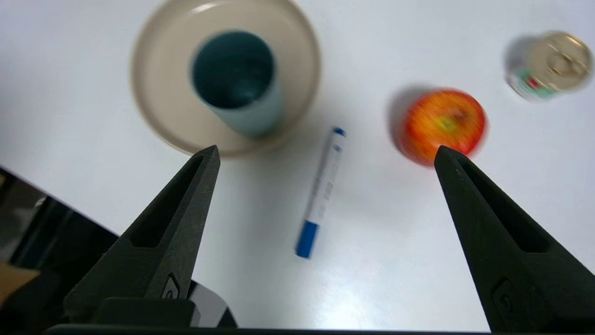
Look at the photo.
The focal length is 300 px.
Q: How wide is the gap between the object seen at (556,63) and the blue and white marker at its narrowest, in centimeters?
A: 20.8
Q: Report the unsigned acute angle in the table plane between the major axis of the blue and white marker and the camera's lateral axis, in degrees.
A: 73
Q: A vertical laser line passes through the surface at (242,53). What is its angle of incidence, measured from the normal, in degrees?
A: 87
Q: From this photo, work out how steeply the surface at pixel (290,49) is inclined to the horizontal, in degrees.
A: 15
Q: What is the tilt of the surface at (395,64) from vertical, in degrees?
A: 90
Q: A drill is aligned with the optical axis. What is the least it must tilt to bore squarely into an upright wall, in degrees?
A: 81
